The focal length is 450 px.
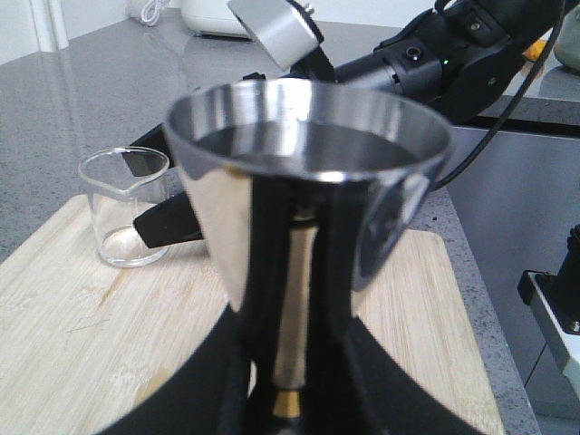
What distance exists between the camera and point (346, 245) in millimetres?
65

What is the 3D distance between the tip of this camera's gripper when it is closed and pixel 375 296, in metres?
0.16

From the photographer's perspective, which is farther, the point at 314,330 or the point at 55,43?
the point at 55,43

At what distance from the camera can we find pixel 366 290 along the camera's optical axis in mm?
84

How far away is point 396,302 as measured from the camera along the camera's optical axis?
267 mm

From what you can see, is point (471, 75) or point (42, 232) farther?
point (42, 232)

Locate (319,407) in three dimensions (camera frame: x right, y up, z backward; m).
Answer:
(0.004, -0.032, -0.068)

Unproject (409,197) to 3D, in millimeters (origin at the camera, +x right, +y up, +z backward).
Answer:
(18, 0, -67)

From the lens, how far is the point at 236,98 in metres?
0.09

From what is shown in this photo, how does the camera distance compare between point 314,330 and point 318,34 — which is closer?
point 314,330

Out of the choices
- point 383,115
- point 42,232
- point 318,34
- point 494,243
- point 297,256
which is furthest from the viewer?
point 494,243

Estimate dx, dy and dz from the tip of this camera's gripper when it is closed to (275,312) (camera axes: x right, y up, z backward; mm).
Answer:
(-2, 14, 41)

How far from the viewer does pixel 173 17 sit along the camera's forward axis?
1.12 m

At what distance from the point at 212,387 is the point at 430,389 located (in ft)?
0.58

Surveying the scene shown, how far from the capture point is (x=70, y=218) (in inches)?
12.55

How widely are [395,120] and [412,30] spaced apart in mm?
234

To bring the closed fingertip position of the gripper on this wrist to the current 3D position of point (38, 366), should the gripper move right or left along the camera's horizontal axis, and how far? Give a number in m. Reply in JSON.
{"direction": "left", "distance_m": 0.118}

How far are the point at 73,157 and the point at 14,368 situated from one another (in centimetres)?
27.1

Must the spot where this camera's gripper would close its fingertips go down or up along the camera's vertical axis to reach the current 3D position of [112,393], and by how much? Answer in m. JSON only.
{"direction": "down", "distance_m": 0.055}

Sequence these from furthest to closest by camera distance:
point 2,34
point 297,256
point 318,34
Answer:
point 2,34 > point 318,34 > point 297,256

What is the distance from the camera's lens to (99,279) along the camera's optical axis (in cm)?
26.7

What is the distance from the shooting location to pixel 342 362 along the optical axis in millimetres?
80

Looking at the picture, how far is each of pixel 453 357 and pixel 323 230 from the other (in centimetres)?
20.5

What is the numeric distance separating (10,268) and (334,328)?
0.26 m

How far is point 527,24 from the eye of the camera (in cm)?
27.4

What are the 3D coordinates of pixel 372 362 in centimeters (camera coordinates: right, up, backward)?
(1.4, -2.8, -7.6)

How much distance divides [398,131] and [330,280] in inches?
1.65
